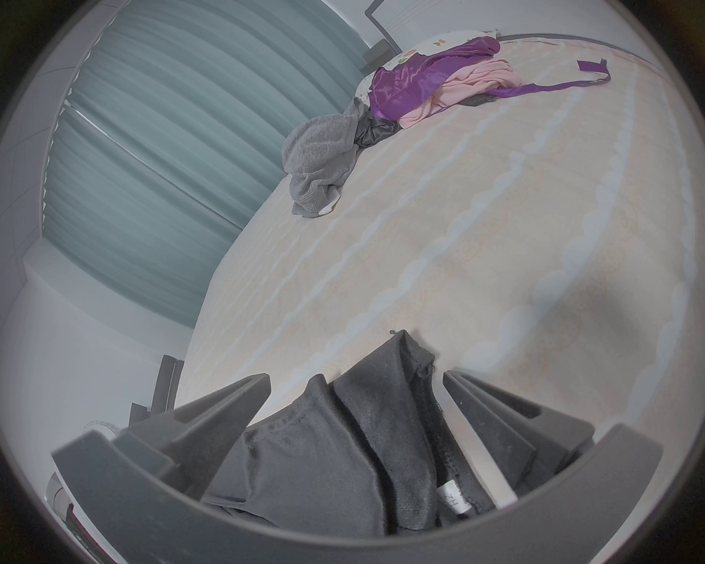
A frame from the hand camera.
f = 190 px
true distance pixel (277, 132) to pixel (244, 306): 1.32 m
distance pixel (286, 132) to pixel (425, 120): 1.27 m
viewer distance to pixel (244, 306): 0.36 m
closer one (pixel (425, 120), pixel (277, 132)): Pixel (425, 120)
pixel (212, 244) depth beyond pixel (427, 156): 1.23 m
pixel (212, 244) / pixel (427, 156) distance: 1.80 m
